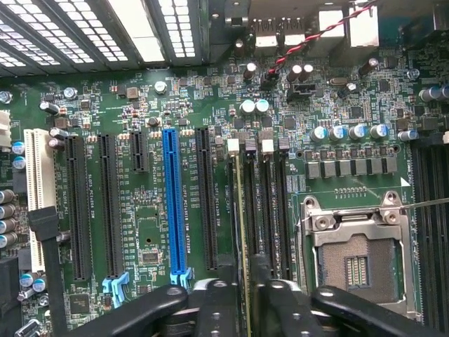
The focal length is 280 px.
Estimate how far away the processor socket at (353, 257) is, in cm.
19.1
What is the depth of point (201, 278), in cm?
17.9
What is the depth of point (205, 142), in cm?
17.2
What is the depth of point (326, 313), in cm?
9.1
